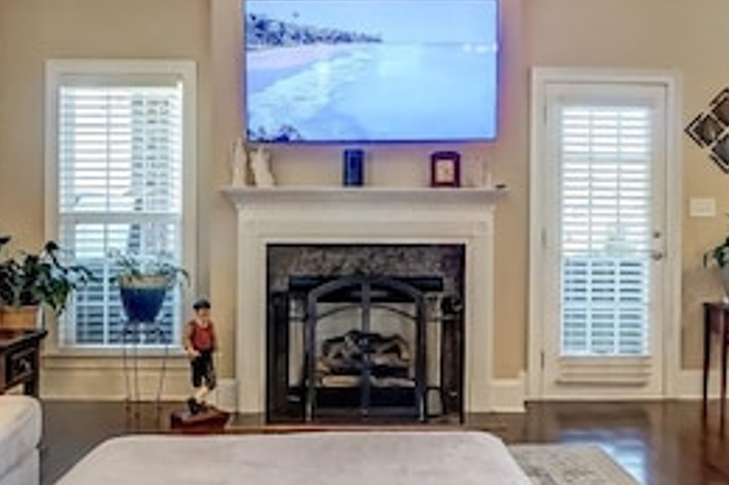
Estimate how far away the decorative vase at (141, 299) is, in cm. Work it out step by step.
Edges: (117, 287), (172, 287)
Physical span ≈ 30.8 cm
Span in pixels = 172 - 117 = 55 px
Focal length ≈ 890 px
Depth = focal length × physical span / span in pixels = 890 × 30.8 / 55 = 498.4 cm
